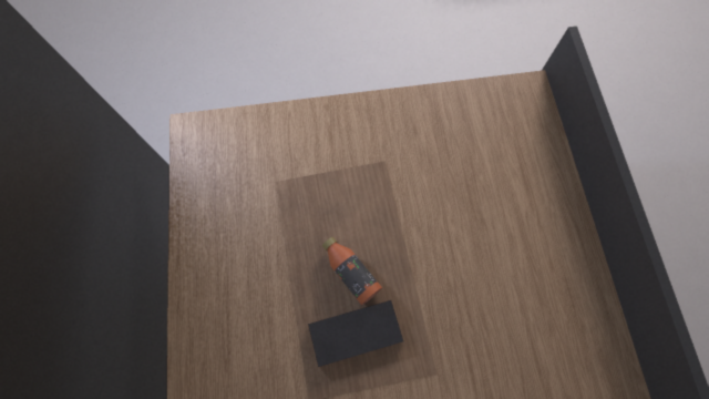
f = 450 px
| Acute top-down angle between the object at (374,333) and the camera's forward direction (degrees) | 77 |
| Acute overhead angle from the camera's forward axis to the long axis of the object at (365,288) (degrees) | 37 |
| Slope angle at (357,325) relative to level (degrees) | 0 |
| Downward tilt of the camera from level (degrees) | 70 |
